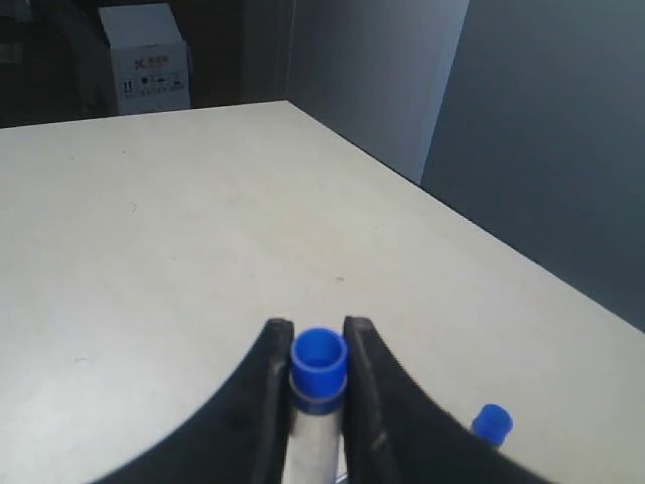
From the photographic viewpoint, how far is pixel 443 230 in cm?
51.9

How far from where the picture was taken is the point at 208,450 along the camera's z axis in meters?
0.066

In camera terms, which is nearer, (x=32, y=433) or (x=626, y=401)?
(x=32, y=433)

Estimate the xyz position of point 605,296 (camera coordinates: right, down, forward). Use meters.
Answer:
(0.424, 0.114, 0.749)

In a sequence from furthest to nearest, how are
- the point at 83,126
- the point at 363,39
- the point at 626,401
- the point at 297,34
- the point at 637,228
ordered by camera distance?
the point at 297,34
the point at 363,39
the point at 637,228
the point at 83,126
the point at 626,401

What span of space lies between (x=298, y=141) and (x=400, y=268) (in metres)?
0.278

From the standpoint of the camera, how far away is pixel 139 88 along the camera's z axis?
51.74 inches

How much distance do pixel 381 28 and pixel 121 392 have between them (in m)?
0.933

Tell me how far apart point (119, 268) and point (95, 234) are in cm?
5.4

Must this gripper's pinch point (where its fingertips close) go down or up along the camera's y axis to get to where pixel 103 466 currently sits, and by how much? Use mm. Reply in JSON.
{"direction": "down", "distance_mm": 100}

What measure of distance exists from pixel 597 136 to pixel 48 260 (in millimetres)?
694

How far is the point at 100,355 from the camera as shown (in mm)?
331

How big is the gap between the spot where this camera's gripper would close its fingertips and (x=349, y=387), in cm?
2.0

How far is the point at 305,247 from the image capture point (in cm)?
46.2

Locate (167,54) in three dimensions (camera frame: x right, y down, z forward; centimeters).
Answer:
(-40.6, -43.8, 132.3)

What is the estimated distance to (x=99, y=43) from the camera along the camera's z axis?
1259 millimetres

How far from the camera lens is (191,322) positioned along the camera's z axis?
1.198 feet

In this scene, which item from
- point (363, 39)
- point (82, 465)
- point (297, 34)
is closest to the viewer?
point (82, 465)

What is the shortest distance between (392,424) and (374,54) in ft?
3.576

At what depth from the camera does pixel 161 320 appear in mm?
363

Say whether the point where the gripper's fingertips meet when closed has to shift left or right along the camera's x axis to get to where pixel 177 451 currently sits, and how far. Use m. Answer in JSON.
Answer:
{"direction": "left", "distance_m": 0.018}

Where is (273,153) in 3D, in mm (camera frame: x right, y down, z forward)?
(-60, -84, 621)

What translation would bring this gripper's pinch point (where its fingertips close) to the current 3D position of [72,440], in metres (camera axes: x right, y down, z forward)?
(-0.138, 0.090, 0.159)

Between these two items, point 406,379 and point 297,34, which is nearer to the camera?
point 406,379

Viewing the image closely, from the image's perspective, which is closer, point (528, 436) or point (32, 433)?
point (32, 433)

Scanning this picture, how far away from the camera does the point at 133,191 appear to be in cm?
50.5

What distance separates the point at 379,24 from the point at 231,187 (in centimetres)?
67.4
